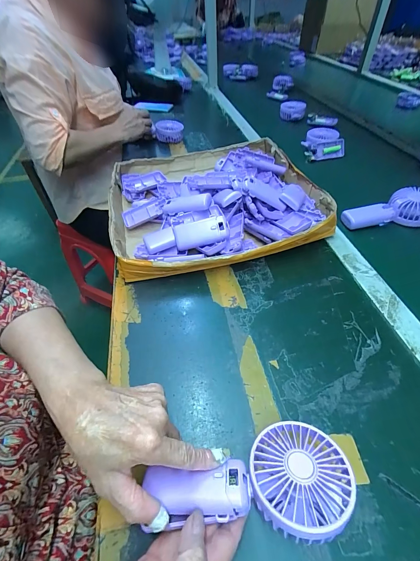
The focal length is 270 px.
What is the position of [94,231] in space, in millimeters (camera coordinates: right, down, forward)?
(-415, -178, 965)

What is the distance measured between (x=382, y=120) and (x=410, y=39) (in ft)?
3.43

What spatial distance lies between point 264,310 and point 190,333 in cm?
11.8

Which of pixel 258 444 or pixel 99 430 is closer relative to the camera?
pixel 99 430

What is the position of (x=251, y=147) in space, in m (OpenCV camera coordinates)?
(0.111, -0.351, 0.707)

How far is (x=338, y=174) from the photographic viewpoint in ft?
2.71

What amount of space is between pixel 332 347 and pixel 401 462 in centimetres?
13.6

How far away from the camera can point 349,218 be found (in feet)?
1.78

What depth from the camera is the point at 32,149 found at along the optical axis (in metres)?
0.66

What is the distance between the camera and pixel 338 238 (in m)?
0.52

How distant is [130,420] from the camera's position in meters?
0.22

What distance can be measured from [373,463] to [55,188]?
40.44 inches

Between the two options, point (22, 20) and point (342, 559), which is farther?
point (22, 20)

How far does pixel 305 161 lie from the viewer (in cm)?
82.2

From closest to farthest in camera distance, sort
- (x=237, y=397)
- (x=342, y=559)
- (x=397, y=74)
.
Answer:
1. (x=342, y=559)
2. (x=237, y=397)
3. (x=397, y=74)

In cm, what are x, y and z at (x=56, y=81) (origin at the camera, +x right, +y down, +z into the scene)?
(-36.1, -46.6, 62.9)

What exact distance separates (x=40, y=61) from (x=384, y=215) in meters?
0.82

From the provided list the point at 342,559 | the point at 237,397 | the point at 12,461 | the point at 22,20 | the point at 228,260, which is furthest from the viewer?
the point at 22,20

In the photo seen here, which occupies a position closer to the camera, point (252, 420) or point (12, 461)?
point (12, 461)

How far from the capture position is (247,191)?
0.50 metres

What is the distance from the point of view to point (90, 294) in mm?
1324

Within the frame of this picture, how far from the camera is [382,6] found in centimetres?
135.4

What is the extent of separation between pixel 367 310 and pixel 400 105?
4.096 feet
